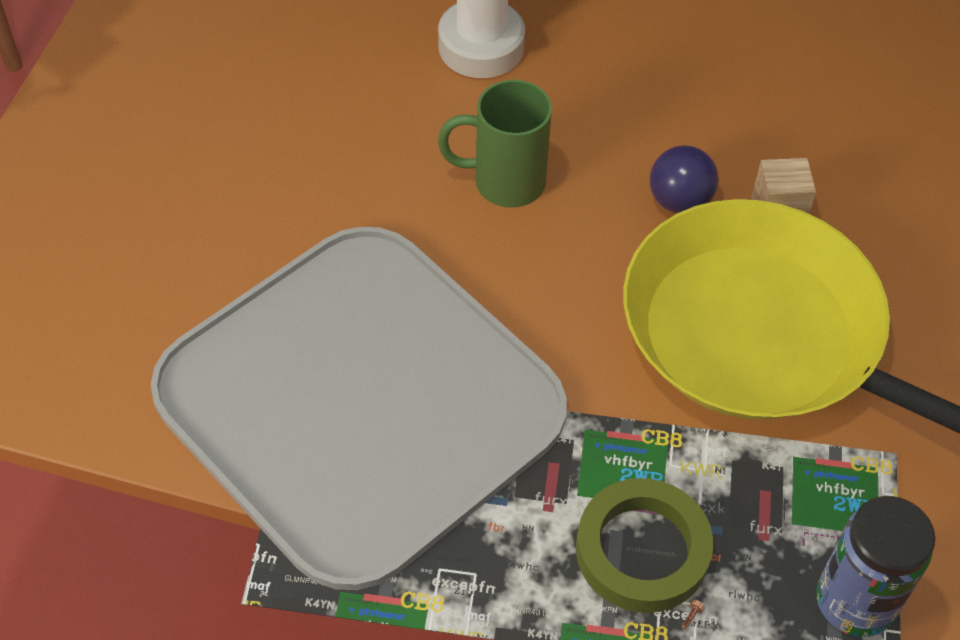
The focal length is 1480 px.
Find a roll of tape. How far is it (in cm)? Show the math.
Location: (628, 586)
Edges: (579, 523), (708, 566)
Size in pixels = √((708 - 579)² + (566 - 523)²) = 136 px
Physical size ≈ 11.1 cm
Depth = focal length × physical size / size in pixels = 1480 × 11.1 / 136 = 120.8 cm
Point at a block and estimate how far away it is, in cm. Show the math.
Location: (785, 183)
Edges: (757, 173), (814, 187)
Size in pixels = √((814 - 757)² + (187 - 173)²) = 59 px
Physical size ≈ 5.6 cm
Depth = focal length × physical size / size in pixels = 1480 × 5.6 / 59 = 140.5 cm
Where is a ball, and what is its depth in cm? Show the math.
Location: (683, 178)
Edges: (650, 188), (715, 166)
Size in pixels = √((715 - 650)² + (188 - 166)²) = 69 px
Physical size ≈ 6.5 cm
Depth = focal length × physical size / size in pixels = 1480 × 6.5 / 69 = 139.4 cm
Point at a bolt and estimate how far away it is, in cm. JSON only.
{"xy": [695, 609], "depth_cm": 120.6}
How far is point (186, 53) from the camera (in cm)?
156.3
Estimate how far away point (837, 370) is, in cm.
134.5
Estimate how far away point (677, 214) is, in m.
1.392
